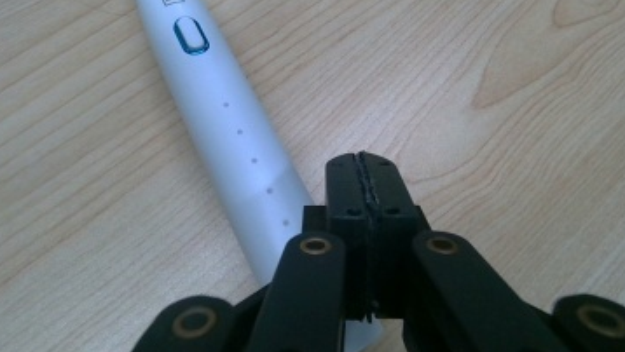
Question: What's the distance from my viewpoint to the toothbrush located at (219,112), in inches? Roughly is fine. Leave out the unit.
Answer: 5

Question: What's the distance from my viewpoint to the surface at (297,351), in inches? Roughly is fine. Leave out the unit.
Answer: 2

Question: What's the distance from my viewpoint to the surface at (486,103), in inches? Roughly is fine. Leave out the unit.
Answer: 6

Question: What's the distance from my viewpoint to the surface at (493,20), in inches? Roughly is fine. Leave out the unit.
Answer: 6

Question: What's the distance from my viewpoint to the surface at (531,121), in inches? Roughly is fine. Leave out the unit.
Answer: 6

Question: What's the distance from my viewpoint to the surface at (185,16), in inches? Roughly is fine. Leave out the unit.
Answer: 5

